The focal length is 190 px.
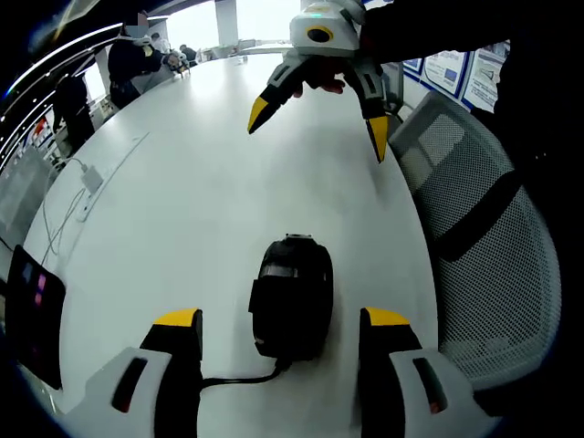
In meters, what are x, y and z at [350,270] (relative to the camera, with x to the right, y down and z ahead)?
(0.064, 0.049, 0.188)

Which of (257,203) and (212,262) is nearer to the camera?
(212,262)

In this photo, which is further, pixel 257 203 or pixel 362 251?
pixel 257 203

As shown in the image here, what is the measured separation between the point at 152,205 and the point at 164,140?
211mm

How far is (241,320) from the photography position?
158 mm

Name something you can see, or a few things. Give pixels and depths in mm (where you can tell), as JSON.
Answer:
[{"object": "mesh office chair", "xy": [483, 247]}, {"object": "tape measure", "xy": [292, 297], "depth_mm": 94}]

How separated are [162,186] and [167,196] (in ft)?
0.098

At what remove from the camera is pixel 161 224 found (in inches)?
8.57

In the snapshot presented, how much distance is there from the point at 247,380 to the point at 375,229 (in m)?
0.209

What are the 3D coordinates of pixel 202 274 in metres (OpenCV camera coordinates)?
(-0.090, 0.053, 0.183)

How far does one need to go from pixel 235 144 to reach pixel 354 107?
1.110ft

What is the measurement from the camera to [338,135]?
0.332m

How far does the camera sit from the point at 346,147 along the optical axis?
310 mm

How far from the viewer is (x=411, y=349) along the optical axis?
6.1cm

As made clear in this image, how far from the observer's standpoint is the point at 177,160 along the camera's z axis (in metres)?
0.295

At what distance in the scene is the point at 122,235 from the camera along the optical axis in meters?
0.205

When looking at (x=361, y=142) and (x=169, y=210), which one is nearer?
(x=169, y=210)

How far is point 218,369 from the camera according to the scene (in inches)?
5.11
